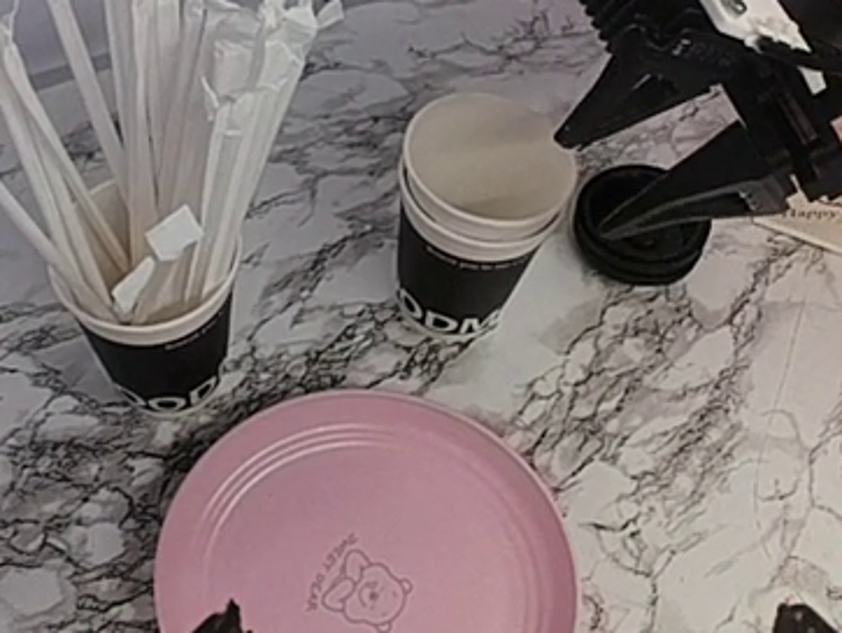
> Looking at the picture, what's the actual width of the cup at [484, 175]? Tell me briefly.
About 0.075 meters, judging by the image.
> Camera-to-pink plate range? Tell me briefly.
It's 0.366 meters away.
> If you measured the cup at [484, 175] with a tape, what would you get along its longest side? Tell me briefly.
close to 0.133 meters
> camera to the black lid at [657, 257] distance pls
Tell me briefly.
Depth: 0.498 meters.
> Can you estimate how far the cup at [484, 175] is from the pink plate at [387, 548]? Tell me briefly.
Best guess: 0.197 meters.
